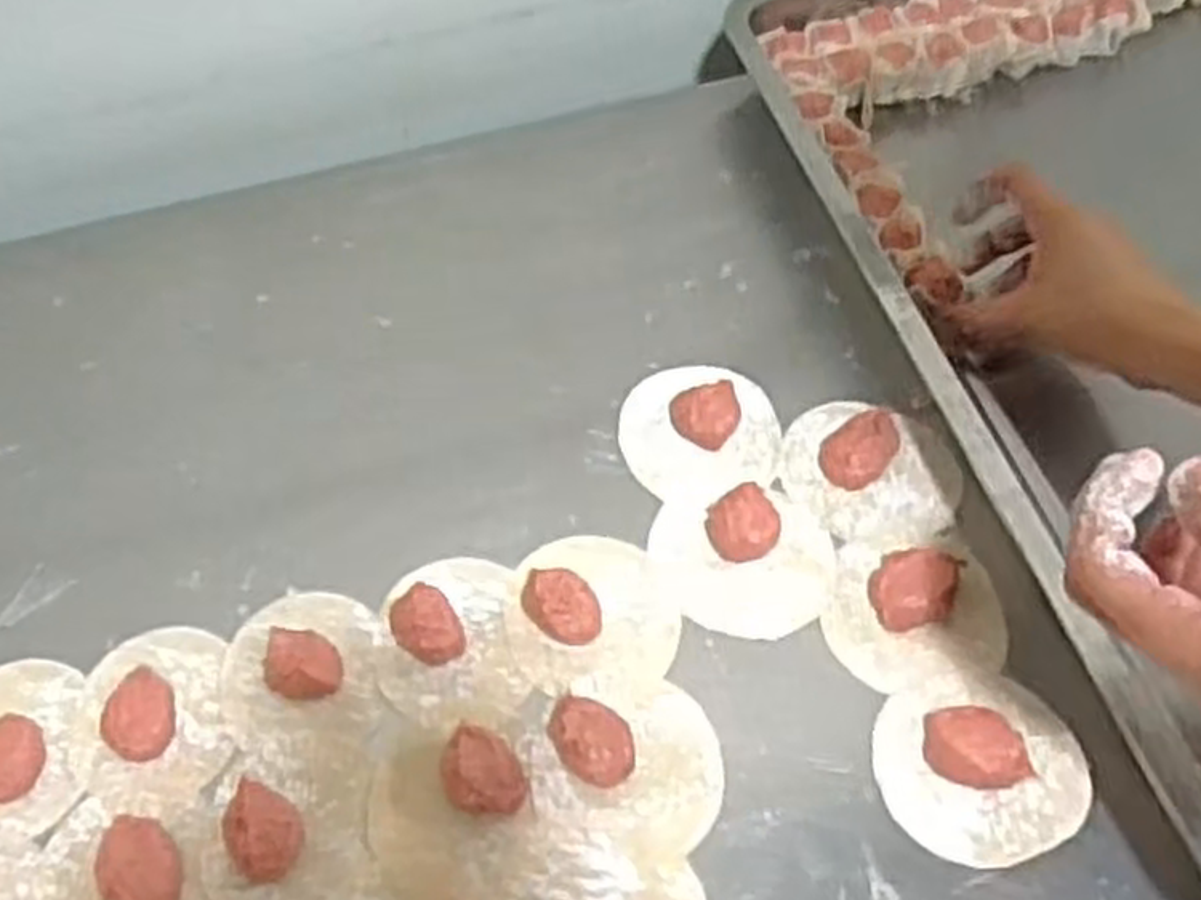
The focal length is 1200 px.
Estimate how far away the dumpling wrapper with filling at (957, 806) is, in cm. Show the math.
Edge pixels: (873, 774), (1090, 774)
Physical size ≈ 9.1 cm
Size in pixels = 1090 − 873 = 217 px
Depth = focal length × physical size / size in pixels = 1200 × 9.1 / 217 = 50.3 cm
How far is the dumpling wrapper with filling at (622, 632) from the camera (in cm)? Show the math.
Edge pixels: (505, 616), (682, 617)
Physical size ≈ 8.2 cm
Size in pixels = √((682 − 505)² + (617 − 616)²) = 177 px
Depth = focal length × physical size / size in pixels = 1200 × 8.2 / 177 = 55.6 cm
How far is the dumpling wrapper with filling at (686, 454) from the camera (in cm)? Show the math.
Edge pixels: (617, 433), (781, 433)
Physical size ≈ 8.5 cm
Size in pixels = 781 − 617 = 164 px
Depth = focal length × physical size / size in pixels = 1200 × 8.5 / 164 = 62.2 cm
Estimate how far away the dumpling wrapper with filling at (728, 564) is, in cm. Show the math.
Edge pixels: (647, 549), (835, 549)
Physical size ≈ 8.9 cm
Size in pixels = 835 − 647 = 188 px
Depth = focal length × physical size / size in pixels = 1200 × 8.9 / 188 = 56.8 cm
